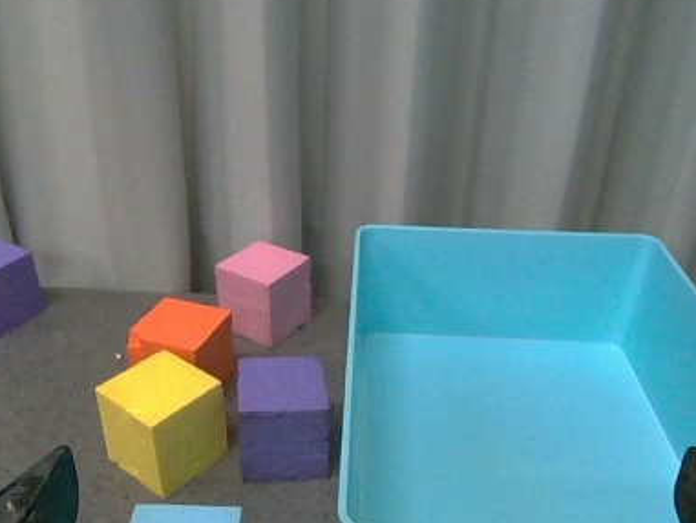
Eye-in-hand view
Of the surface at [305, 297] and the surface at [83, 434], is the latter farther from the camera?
no
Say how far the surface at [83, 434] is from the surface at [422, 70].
39.8 cm
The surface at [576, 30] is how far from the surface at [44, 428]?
51.2 cm
